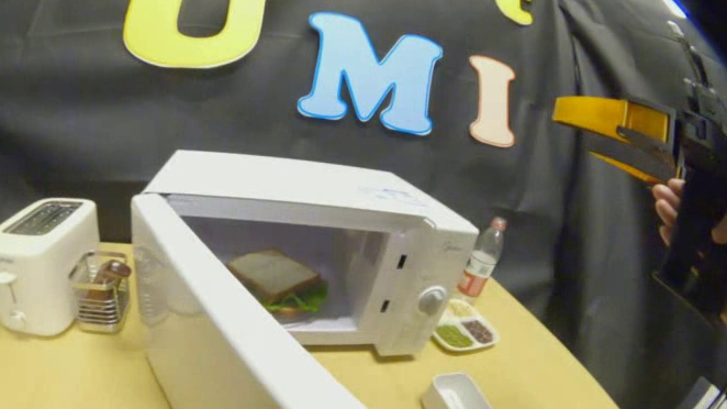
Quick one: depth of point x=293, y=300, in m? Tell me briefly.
Roughly 0.553 meters from the viewpoint.
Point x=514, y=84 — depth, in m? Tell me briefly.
Depth: 1.032 meters.
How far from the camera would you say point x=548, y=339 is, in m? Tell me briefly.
Roughly 0.759 meters from the viewpoint.
